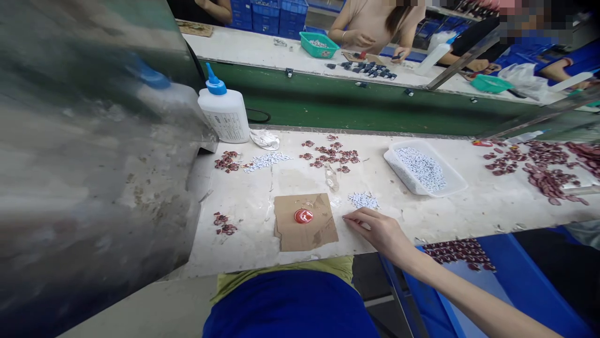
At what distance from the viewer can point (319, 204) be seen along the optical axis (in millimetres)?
336

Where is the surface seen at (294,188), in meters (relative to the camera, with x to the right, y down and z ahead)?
(-0.005, 0.058, 0.349)

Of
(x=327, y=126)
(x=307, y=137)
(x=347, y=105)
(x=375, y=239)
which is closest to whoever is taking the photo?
(x=375, y=239)

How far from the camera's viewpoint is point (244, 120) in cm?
30.9

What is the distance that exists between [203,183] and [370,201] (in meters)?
0.394

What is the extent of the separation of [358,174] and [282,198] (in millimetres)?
229

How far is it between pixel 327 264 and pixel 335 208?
0.245 meters

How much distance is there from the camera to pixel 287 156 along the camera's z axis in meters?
0.385

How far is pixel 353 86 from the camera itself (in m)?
0.641

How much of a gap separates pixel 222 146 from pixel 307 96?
16.00 inches

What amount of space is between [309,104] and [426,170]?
18.27 inches

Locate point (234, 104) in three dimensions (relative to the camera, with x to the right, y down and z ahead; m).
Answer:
(-0.108, -0.148, 0.251)

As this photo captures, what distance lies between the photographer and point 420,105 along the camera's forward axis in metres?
0.698

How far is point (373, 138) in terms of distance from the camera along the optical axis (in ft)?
1.582

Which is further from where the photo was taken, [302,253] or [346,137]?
[346,137]

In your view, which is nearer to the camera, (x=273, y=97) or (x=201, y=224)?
(x=201, y=224)

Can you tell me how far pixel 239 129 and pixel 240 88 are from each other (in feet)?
1.021

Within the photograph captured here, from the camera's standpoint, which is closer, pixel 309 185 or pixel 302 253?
pixel 302 253

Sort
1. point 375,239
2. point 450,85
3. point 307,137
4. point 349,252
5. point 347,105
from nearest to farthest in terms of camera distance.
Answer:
1. point 375,239
2. point 349,252
3. point 307,137
4. point 347,105
5. point 450,85

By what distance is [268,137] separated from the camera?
0.362 m

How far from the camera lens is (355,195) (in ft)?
1.200

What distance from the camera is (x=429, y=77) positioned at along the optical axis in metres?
0.823

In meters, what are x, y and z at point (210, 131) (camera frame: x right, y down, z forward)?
(-0.185, -0.108, 0.313)
